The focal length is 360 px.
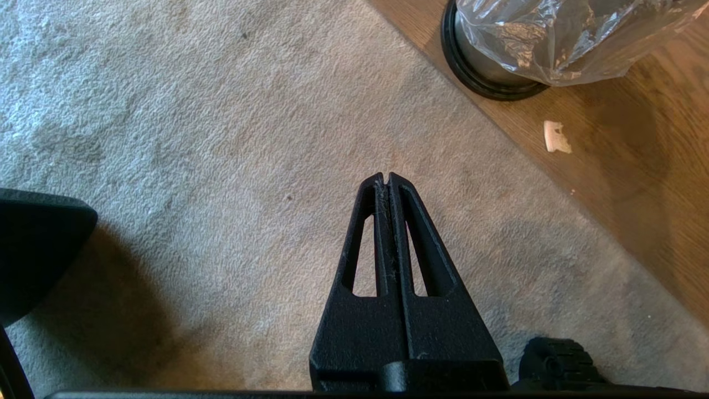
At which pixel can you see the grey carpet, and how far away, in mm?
(193, 139), 615 mm

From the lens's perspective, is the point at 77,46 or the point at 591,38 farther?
the point at 77,46

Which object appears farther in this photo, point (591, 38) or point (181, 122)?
point (181, 122)

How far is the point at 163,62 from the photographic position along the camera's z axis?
1.998ft

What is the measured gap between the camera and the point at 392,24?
0.614 m

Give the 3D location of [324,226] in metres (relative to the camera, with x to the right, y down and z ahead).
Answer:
(-0.052, 0.034, 0.625)

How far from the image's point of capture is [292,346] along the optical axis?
634 mm

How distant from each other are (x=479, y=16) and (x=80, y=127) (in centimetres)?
64.7

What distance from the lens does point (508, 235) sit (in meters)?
0.631

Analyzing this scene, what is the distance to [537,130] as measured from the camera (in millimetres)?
626

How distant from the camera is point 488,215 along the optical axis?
24.79 inches

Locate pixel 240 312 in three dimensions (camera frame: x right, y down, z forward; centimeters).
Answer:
(-19.9, 18.4, 63.0)

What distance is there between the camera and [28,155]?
615 mm

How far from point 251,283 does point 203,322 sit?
10.9 centimetres

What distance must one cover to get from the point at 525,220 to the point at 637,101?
0.286 metres

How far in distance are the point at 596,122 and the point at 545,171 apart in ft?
0.405

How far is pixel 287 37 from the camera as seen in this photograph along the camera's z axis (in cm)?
61.1
